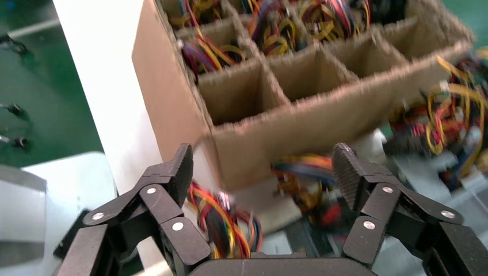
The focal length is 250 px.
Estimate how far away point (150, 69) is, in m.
0.371
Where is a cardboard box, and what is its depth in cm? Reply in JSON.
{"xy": [285, 104], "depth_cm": 30.3}
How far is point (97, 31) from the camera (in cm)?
70.1
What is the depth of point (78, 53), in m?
0.667
